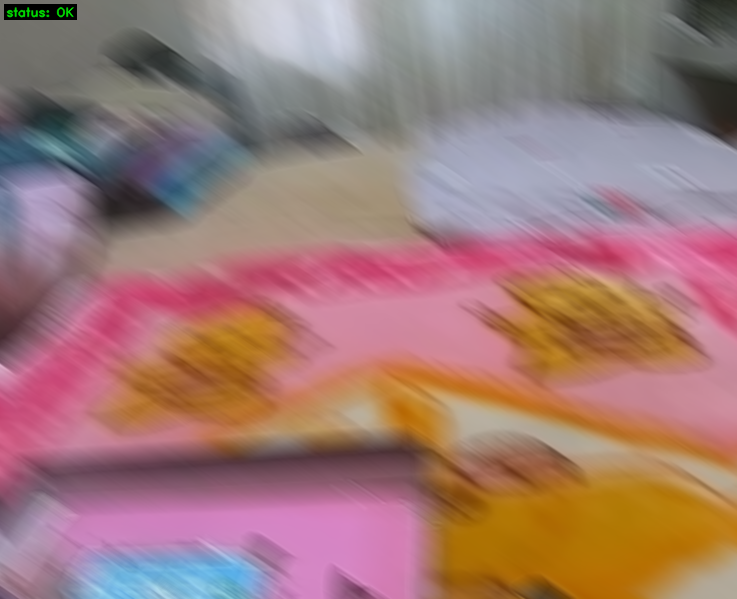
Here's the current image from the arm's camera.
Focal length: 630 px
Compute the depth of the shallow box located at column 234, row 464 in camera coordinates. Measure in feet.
1.3 ft.
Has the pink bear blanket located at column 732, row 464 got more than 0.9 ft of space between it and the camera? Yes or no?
Yes.
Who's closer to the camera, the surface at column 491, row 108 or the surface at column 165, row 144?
The surface at column 165, row 144.
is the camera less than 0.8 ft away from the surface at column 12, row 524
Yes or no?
No.
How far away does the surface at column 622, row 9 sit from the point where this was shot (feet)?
8.1 ft.
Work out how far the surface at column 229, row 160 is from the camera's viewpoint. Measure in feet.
5.4 ft.
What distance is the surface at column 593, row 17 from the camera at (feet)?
8.1 ft.
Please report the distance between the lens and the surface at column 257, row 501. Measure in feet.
1.3 ft.
